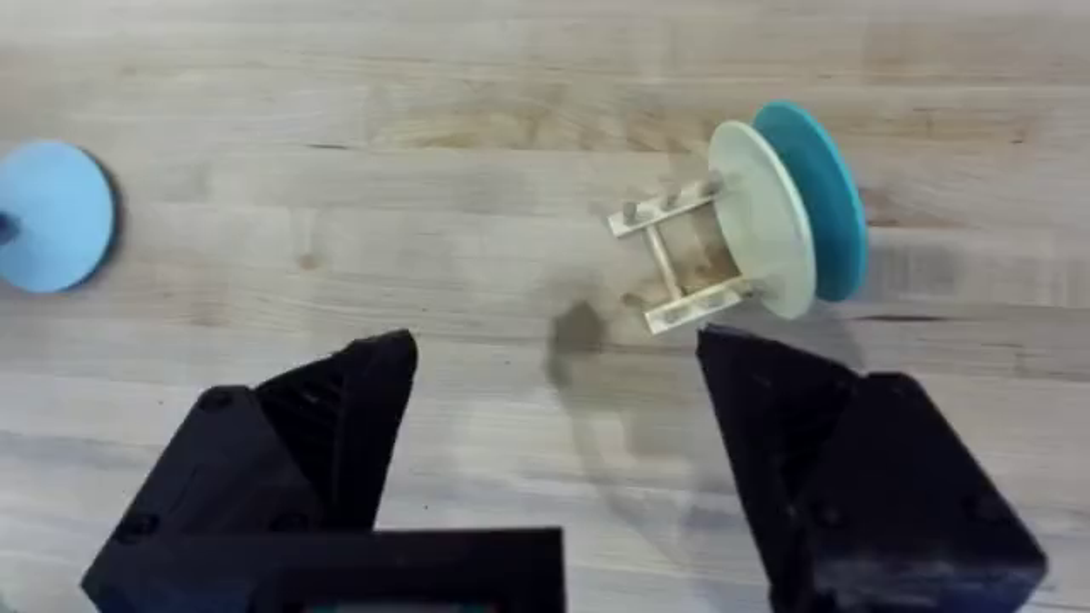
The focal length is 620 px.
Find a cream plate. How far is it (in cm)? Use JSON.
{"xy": [762, 218], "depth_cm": 33.7}
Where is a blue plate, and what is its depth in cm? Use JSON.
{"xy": [55, 217], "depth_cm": 47.7}
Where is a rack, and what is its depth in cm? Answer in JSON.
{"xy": [680, 261], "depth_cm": 41.3}
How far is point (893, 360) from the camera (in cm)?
39.5
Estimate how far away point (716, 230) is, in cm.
41.1
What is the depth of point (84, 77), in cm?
48.1
